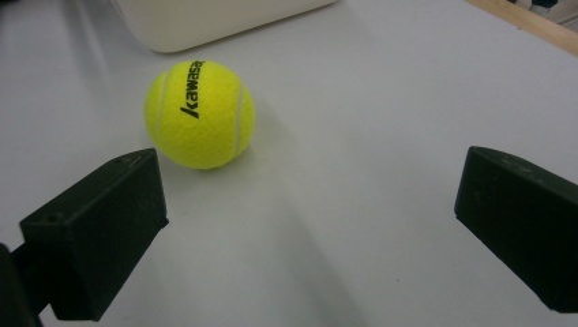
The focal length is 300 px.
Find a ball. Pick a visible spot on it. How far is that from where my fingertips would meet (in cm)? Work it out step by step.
Where the fingertips would meet: pixel (311, 180), depth ≈ 11.2 cm
Ball: pixel (201, 115), depth ≈ 15.8 cm
Ahead = object depth − fingertip depth = 15.8 − 11.2 = 4.6 cm
Right of the fingertips ≈ -5.6 cm
Down from the fingertips ≈ -3.2 cm
Distance = √(ahead² + right² + down²) = √(4.6² + (-5.6)² + (-3.2)²) = 7.9 cm
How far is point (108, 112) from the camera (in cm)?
23.5
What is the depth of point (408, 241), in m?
0.176
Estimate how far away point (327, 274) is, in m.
0.164
